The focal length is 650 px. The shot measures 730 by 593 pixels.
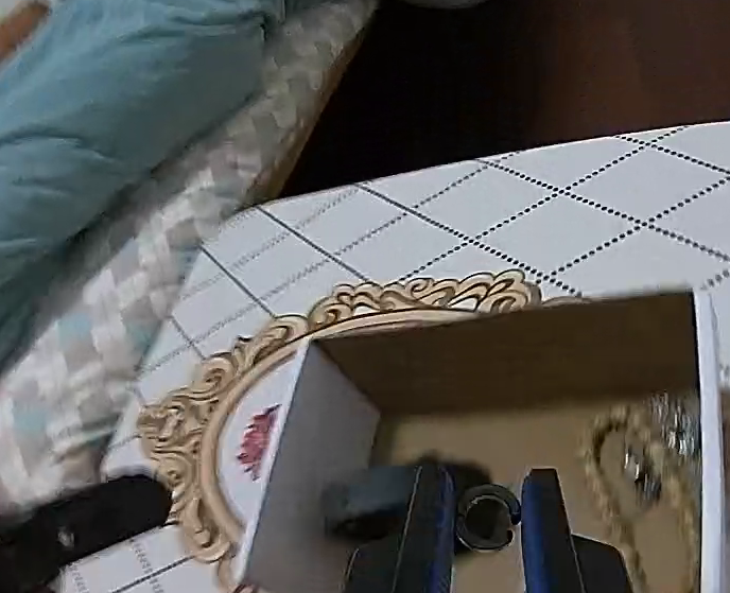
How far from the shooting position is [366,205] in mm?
477

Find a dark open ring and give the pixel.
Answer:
(488, 516)

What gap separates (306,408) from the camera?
294mm

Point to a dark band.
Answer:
[369,498]

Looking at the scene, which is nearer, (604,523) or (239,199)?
(604,523)

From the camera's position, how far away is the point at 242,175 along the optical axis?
0.653 m

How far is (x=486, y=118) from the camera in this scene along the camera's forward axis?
1.271 metres

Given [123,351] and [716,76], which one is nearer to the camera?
[123,351]

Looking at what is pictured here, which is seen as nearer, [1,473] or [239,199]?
[1,473]

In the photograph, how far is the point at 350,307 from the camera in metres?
0.416

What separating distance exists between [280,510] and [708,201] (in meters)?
0.274

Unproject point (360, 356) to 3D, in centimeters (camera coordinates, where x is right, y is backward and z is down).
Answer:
(-0.2, -30.7, 2.8)

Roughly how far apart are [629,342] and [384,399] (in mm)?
131

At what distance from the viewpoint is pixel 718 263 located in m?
0.298

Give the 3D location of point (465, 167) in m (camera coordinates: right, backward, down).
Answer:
(0.068, -0.448, -0.091)

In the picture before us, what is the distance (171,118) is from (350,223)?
0.262 m

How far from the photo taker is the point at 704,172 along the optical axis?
338 mm

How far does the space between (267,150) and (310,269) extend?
0.899 feet

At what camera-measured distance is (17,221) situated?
51.4 centimetres
